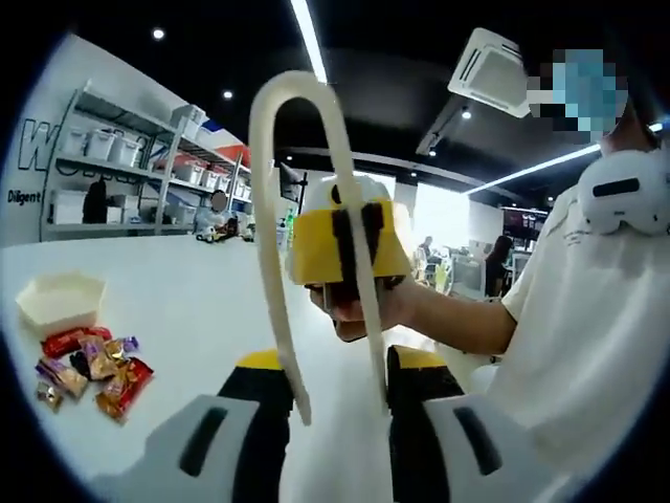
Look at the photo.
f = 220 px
[request] Distance of the white tabletop located at x=199, y=315 from camera < 21 inches? Return a boolean.
[reply] true
[request] What's the spatial distance between the spot at pixel x=439, y=233 and the white tabletop located at x=199, y=315?
[reply] 227.8 inches
[request] Is the spot at pixel x=475, y=134 at less than 60 inches from the camera? Return a boolean.
[reply] false
[request] How far does the camera sit from the spot at pixel x=324, y=399?
[reply] 7.7 inches
[request] Now find how far the spot at pixel x=475, y=134 is from the spot at pixel x=367, y=247.
[reply] 165.6 inches
[request] camera to the spot at pixel x=439, y=233 distance pls
[reply] 209.5 inches
[request] closer one? the spot at pixel x=450, y=232 / the spot at pixel x=367, y=247
[reply] the spot at pixel x=367, y=247
